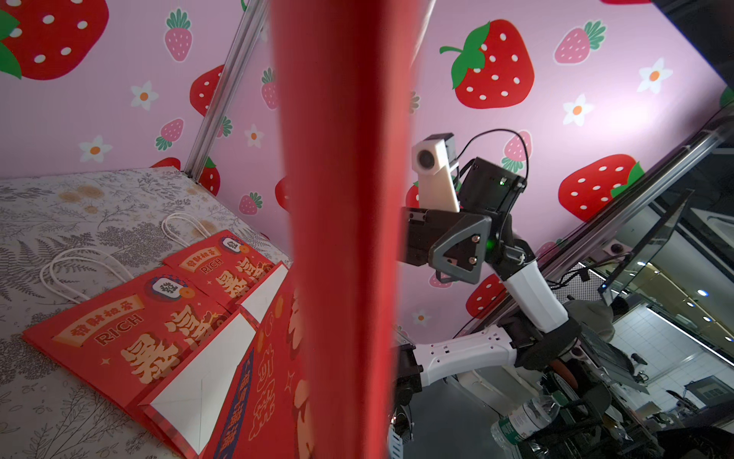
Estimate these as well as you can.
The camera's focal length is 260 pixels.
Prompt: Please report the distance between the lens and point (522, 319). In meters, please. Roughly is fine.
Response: About 0.52 meters.

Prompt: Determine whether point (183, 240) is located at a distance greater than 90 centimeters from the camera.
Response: No.

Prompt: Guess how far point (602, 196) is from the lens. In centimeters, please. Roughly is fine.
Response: About 61 centimeters.

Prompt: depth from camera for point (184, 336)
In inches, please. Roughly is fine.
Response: About 17 inches.

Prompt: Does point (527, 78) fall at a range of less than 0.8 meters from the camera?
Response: Yes.

